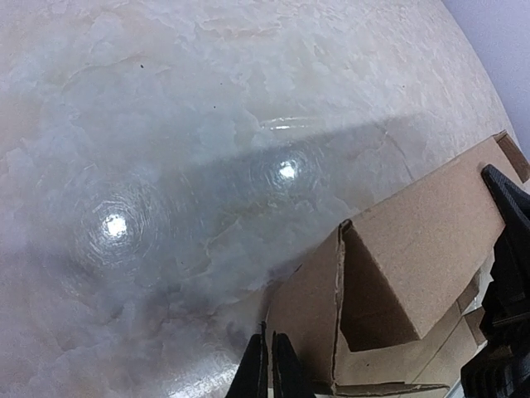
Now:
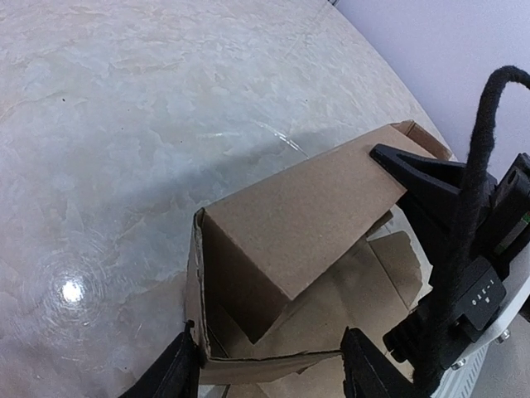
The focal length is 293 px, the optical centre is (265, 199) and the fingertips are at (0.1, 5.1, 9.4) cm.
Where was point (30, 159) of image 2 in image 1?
[103, 141]
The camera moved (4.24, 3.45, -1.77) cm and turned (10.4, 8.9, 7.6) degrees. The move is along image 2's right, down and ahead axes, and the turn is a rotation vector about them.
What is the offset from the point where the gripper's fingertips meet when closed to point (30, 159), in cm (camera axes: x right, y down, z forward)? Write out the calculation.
In image 1: (103, 141)
Lens distortion: too large to triangulate
Depth by eye ≈ 15.5 cm
Right of the camera ≈ -16.3 cm
Down from the camera ≈ -2.8 cm
From the fingertips = (right, down, depth) - fingertips = (-16.3, -2.8, 15.5) - (0.1, 5.1, 9.4) = (-16.4, -7.9, 6.1) cm
Would the fingertips close on that exact spot? no
